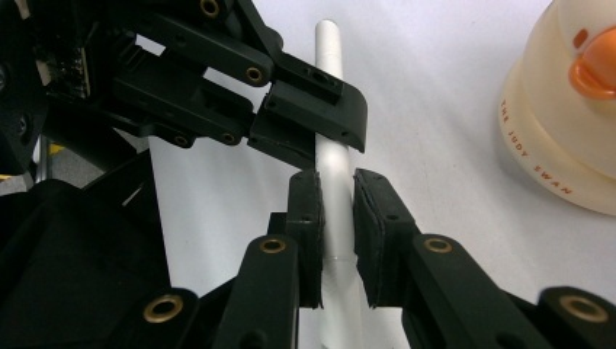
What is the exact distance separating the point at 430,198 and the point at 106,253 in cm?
23.9

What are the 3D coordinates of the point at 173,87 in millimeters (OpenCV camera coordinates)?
(-51, -33, 120)

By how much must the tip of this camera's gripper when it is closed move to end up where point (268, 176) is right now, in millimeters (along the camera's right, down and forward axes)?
(-34, -5, 87)

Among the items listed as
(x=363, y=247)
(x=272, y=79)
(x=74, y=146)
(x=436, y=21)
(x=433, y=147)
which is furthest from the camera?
(x=74, y=146)

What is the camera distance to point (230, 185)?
204 mm

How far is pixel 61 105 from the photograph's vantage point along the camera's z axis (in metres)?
0.120

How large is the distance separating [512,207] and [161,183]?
0.213 m

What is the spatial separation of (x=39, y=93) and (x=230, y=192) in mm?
111

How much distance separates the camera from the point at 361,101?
0.123 meters

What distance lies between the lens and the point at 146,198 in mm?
312

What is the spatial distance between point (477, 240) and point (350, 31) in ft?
0.524

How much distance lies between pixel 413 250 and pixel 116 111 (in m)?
0.120

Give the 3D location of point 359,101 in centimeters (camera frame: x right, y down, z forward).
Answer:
(2.0, -2.8, 12.2)

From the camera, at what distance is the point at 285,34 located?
0.237 metres

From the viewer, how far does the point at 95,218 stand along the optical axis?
10.53 inches

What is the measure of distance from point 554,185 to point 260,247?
0.470 ft

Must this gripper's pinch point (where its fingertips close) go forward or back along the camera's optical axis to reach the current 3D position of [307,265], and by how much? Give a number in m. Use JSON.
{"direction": "back", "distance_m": 0.040}

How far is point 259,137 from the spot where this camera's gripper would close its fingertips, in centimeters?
3.6

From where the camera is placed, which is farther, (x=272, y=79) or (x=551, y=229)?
(x=551, y=229)

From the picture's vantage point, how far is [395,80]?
0.202 meters

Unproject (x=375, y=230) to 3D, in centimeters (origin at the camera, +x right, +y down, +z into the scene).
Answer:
(1.6, 1.3, 7.4)

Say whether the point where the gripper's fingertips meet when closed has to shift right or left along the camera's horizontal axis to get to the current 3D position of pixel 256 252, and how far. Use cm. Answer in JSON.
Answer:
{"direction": "left", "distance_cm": 1.9}

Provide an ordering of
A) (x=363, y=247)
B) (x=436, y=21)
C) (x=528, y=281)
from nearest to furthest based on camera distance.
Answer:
(x=363, y=247) → (x=528, y=281) → (x=436, y=21)

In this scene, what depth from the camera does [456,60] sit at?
19.6 centimetres

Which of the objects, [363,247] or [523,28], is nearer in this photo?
[363,247]

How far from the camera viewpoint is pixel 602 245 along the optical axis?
0.146 meters

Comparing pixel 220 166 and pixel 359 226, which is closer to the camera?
pixel 359 226
